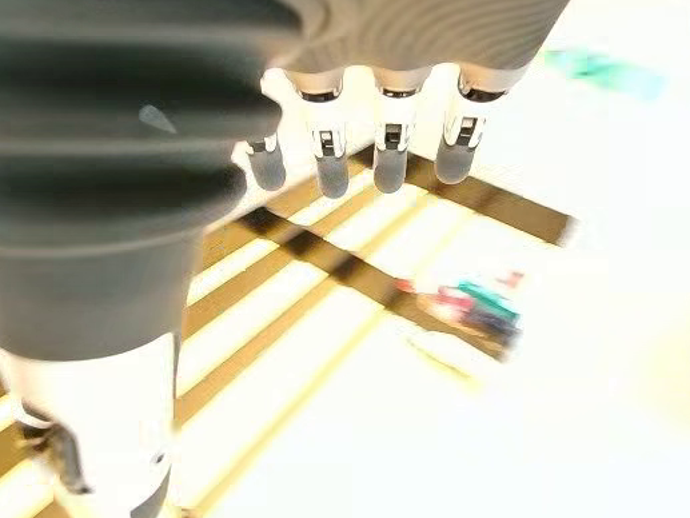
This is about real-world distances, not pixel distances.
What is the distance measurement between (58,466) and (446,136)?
0.159m

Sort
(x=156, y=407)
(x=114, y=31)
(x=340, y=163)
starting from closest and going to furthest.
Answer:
(x=114, y=31)
(x=156, y=407)
(x=340, y=163)

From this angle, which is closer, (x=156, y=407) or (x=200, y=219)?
(x=200, y=219)

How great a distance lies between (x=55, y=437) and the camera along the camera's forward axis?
10.9 cm

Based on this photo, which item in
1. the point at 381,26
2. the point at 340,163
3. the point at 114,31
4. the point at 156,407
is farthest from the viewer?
the point at 340,163

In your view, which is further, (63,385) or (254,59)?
(63,385)

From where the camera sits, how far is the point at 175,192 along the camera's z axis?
0.066 metres

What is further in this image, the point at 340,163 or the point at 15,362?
the point at 340,163

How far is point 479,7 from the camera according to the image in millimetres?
77

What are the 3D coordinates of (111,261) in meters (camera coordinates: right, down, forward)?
(-0.039, 0.000, 0.070)

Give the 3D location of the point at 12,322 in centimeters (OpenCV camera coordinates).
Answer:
(-5.9, 1.1, 7.3)

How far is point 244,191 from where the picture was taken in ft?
0.250

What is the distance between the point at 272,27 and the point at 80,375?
0.286ft

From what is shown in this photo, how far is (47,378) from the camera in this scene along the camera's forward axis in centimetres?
8.7

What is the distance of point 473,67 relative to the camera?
0.092m

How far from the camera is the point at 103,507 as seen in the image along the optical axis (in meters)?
0.124

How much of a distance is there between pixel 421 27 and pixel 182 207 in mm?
52

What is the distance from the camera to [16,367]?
0.267 ft

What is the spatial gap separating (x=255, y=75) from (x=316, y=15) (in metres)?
0.013

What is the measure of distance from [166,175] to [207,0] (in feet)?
0.082

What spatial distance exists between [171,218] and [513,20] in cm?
6.9

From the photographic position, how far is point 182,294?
9.3 cm

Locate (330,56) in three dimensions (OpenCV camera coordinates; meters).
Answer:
(-0.003, -0.039, 0.085)
